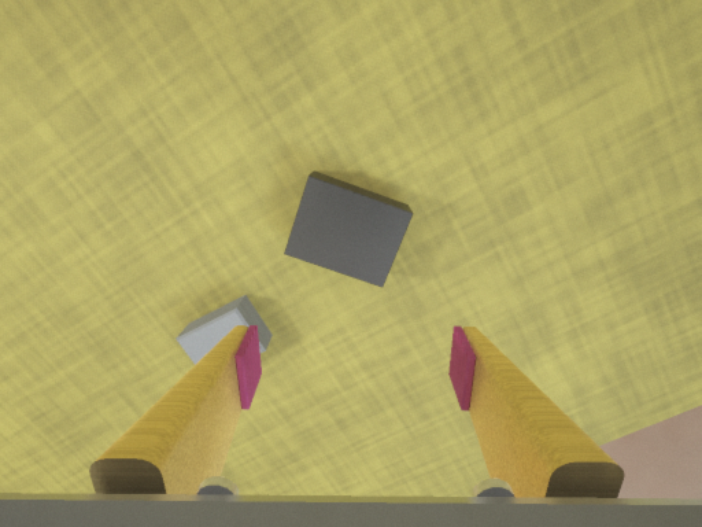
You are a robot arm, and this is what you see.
### To get the tool pointing straight at the spot at pixel 273,169, which way do I go and by how much? Round it.
4 centimetres left, 3 centimetres up.

### How far forward is the block located at 220,325, measured from the fingertips along where the gripper points? Round it.
~10 centimetres.

### Is the block located at 220,325 sitting left or right of the fingertips?
Left.

### Estimate the distance from the camera to the spot at pixel 336,416. Round it.
~25 centimetres.

### Which of the block located at 347,229 and the spot at pixel 634,121 is closer to the fingertips?
The block located at 347,229.

